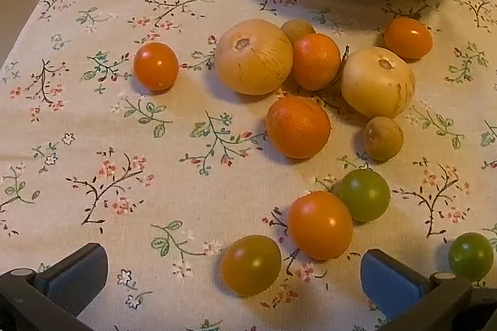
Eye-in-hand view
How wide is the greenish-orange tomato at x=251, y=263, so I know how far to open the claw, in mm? approx. 33 millimeters
